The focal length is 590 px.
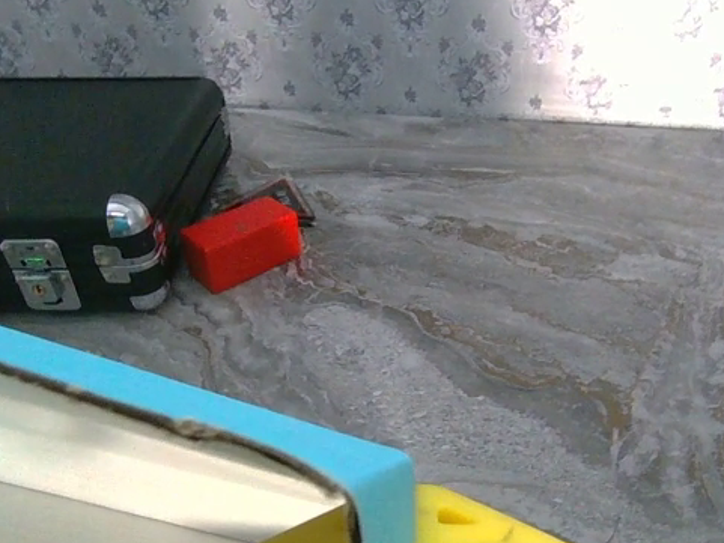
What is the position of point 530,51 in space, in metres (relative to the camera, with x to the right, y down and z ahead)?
(0.149, -0.193, 0.517)

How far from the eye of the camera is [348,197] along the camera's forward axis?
42.3 centimetres

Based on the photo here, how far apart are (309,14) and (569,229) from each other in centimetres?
31.2

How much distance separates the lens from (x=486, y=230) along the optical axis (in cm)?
38.2

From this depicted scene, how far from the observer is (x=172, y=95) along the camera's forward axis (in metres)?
0.403

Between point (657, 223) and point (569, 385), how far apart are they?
18.0 centimetres

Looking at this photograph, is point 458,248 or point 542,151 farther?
point 542,151

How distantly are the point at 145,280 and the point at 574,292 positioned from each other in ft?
0.752

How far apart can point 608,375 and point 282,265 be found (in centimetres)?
19.2

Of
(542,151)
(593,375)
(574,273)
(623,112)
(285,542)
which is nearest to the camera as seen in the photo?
(285,542)

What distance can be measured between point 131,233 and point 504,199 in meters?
0.251

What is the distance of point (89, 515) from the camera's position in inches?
8.54

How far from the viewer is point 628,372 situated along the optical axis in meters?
0.272

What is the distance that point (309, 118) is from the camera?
55.2 cm

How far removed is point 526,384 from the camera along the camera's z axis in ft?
0.879

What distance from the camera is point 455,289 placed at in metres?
0.330

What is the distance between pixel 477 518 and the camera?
0.078 m

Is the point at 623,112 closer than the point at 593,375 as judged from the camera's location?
No

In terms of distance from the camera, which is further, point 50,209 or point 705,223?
point 705,223

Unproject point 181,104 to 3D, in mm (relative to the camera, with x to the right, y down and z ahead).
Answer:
(-115, -107, 389)

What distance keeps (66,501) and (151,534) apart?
0.040m

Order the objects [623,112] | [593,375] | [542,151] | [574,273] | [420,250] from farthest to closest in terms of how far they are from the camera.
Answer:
1. [623,112]
2. [542,151]
3. [420,250]
4. [574,273]
5. [593,375]

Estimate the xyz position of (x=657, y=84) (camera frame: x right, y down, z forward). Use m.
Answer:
(0.262, -0.166, 0.513)
